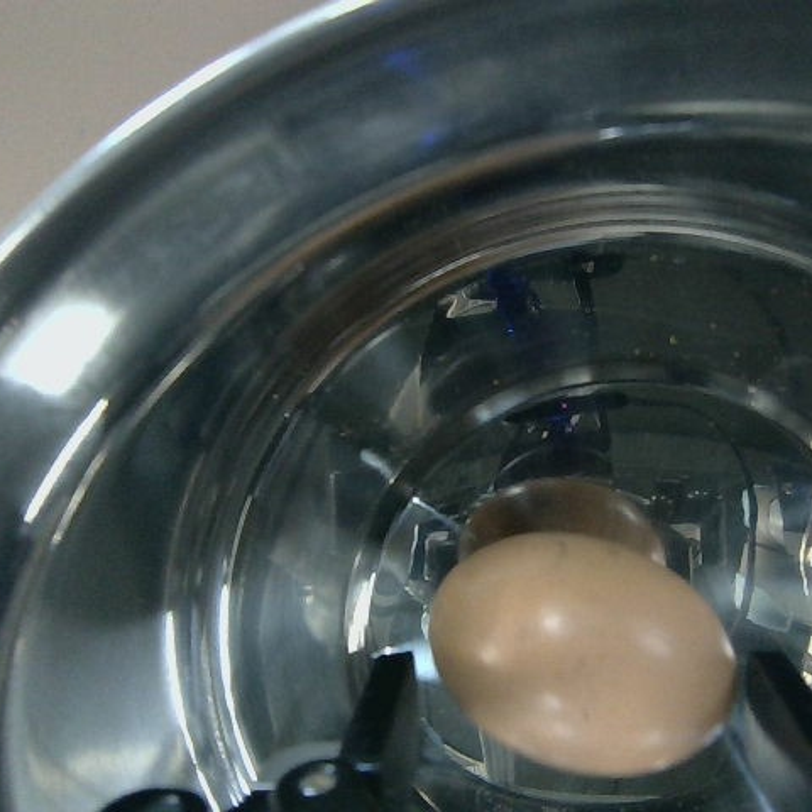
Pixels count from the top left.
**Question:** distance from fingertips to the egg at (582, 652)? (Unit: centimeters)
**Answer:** 3.2 centimeters.

